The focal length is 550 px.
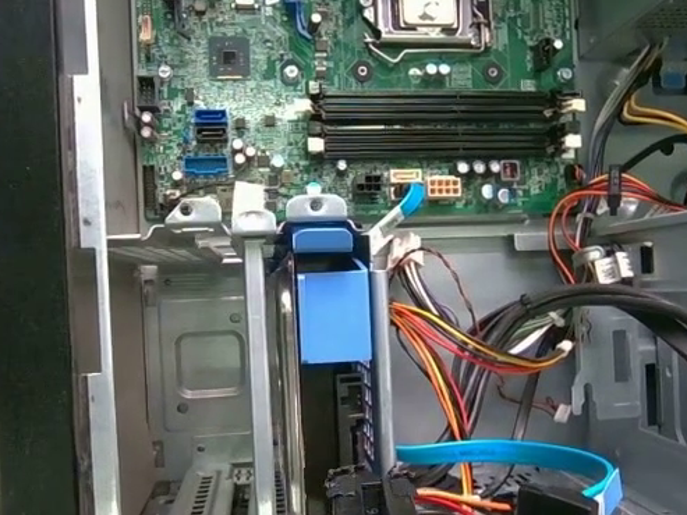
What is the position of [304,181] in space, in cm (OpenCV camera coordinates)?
(-2.1, -4.1, 30.4)

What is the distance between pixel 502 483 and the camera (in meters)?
0.289

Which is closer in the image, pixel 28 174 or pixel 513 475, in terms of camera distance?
pixel 28 174

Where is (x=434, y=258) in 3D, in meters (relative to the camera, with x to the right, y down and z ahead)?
(0.053, 0.001, 0.323)

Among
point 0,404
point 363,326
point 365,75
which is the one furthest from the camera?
point 365,75

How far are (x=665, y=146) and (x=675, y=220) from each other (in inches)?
4.80

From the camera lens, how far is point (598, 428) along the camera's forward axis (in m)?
0.315

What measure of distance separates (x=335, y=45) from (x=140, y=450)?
23.6cm

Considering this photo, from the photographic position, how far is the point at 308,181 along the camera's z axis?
0.304m

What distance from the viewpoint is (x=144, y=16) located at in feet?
0.964

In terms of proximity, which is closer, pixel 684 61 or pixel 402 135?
pixel 402 135

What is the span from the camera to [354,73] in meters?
0.310

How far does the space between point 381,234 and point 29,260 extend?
15.8cm

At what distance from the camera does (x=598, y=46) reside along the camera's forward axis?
0.329 meters

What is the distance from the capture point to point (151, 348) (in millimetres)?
301

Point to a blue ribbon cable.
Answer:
(505, 457)

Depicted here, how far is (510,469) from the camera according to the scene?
0.969 feet

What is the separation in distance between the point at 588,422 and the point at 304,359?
240 millimetres
